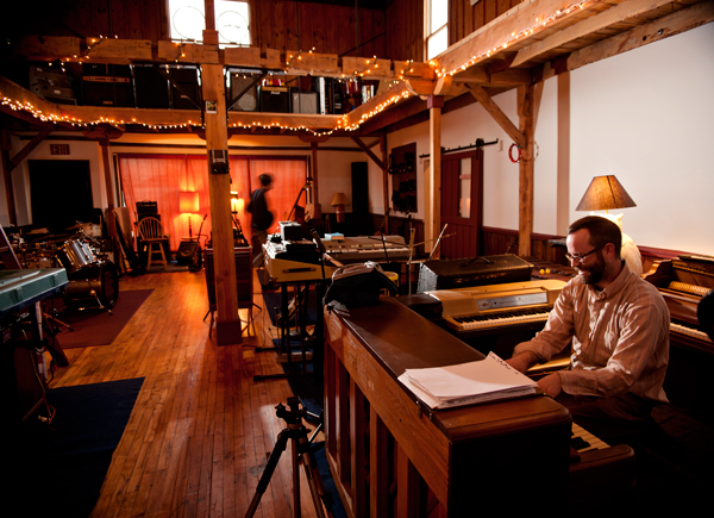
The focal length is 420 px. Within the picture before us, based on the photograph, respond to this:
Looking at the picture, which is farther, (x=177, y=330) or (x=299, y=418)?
(x=177, y=330)

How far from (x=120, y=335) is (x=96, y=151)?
6794mm

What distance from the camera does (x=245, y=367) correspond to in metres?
3.96

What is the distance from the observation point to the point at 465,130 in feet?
23.2

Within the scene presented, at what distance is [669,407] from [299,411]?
7.74 ft

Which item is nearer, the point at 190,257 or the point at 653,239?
the point at 653,239

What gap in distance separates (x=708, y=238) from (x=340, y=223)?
8.50 m

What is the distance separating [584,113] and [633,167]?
93 centimetres

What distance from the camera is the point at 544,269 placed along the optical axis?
12.3 feet

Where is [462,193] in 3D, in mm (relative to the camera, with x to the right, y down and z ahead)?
(1804, -1121, 7270)

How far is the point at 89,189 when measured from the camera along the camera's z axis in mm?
9812

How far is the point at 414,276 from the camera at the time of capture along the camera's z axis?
6727mm

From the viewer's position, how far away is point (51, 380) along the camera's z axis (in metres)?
3.75

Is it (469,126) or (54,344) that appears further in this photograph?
(469,126)

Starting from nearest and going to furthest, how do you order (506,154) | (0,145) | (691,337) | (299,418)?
(299,418) → (691,337) → (506,154) → (0,145)

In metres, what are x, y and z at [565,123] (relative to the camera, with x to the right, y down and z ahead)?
(2.44, -1.59, 4.96)

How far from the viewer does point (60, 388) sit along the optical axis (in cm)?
358

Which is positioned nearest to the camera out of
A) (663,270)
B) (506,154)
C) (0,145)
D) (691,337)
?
(691,337)

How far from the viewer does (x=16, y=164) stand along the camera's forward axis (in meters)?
8.63

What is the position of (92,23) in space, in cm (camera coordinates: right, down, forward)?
(-562, -500, 900)

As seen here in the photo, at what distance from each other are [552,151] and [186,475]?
5031mm

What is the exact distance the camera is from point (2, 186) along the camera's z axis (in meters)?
8.70

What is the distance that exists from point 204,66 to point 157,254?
24.8 ft
